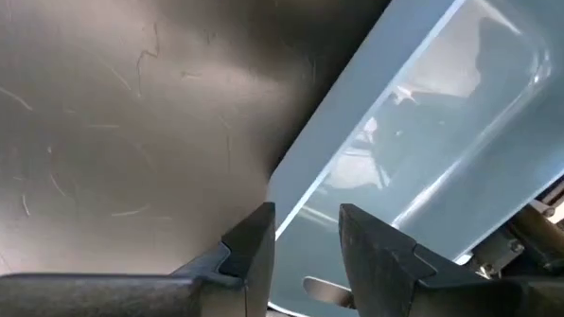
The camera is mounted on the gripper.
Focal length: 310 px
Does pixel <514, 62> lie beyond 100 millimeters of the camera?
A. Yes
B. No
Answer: A
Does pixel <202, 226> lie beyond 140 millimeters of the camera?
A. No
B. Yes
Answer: B
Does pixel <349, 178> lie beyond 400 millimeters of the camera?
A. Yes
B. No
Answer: B
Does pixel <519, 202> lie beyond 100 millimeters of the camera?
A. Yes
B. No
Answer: A
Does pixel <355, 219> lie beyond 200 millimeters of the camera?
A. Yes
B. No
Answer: B
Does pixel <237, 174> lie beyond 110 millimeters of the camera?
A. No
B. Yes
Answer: B
